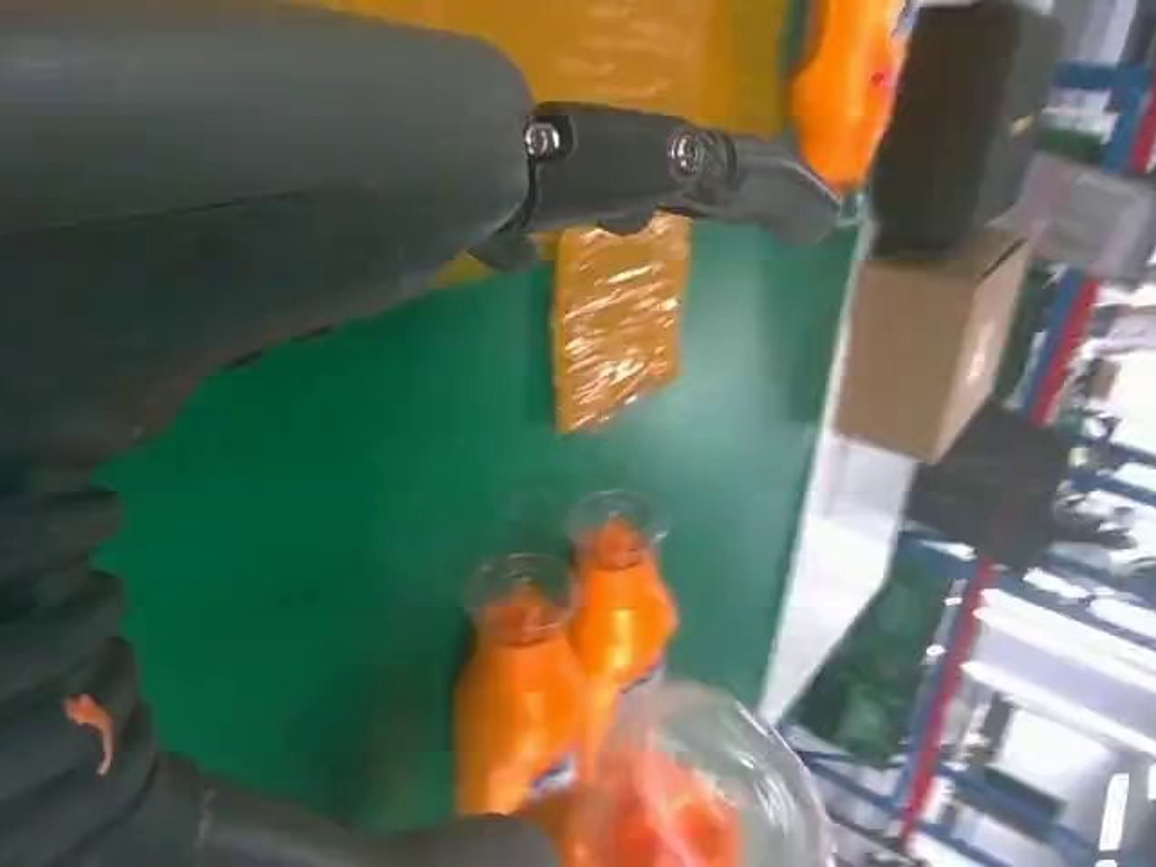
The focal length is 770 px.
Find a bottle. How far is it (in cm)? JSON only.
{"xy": [521, 685], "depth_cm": 40.3}
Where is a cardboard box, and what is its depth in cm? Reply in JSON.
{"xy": [931, 315], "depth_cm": 76.5}
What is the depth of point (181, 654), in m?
0.29
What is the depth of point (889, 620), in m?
2.65
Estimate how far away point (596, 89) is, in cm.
38.0
